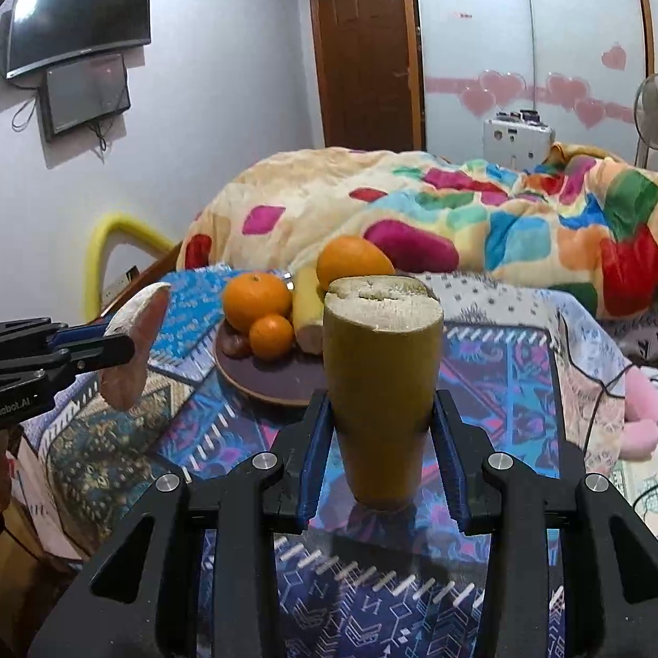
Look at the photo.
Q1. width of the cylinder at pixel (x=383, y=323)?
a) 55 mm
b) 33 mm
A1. b

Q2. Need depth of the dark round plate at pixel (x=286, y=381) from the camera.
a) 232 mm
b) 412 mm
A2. a

